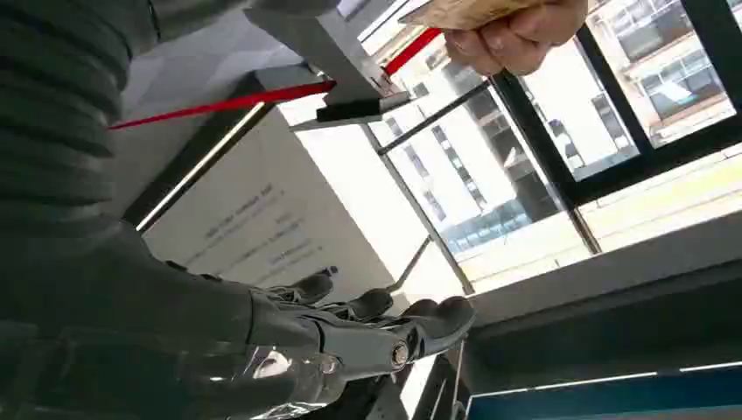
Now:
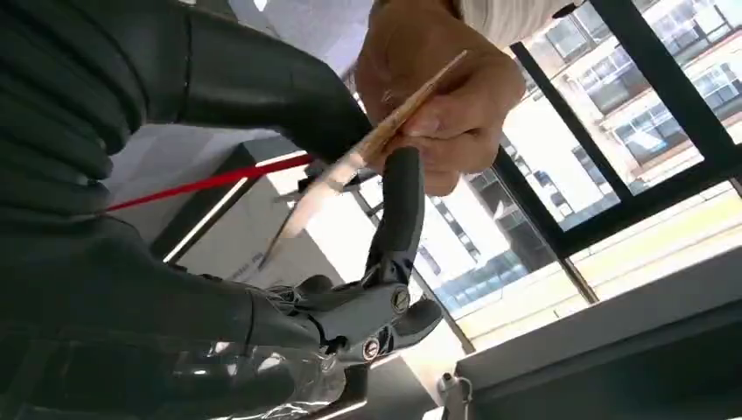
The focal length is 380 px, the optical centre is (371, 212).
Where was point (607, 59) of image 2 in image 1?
[645, 0]
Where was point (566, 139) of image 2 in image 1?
[588, 87]
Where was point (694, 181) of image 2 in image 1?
[714, 139]
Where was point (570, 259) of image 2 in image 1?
[578, 209]
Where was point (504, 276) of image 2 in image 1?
[507, 225]
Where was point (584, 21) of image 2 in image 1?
out of view
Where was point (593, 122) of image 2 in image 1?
[620, 69]
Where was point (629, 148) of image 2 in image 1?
[652, 100]
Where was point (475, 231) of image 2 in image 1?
[482, 179]
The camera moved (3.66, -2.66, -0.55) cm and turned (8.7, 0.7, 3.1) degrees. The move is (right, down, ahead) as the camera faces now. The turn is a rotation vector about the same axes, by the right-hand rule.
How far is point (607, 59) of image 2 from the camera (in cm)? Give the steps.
Match in image 1: (645, 0)
Lens distortion: small
With the camera's turn undone = (645, 0) rotated by (-8.7, -0.7, -3.1) degrees = (610, 59)
Disparity in x = 610 - 607 = 3 px, too small to triangulate
Depth by eye ≈ 329.8 cm
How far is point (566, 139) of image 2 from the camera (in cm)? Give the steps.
Match in image 1: (588, 87)
Lens distortion: small
With the camera's turn undone = (588, 87) rotated by (-8.7, -0.7, -3.1) degrees = (568, 138)
Disparity in x = 568 - 566 = 2 px, too small to triangulate
Depth by eye ≈ 358.1 cm
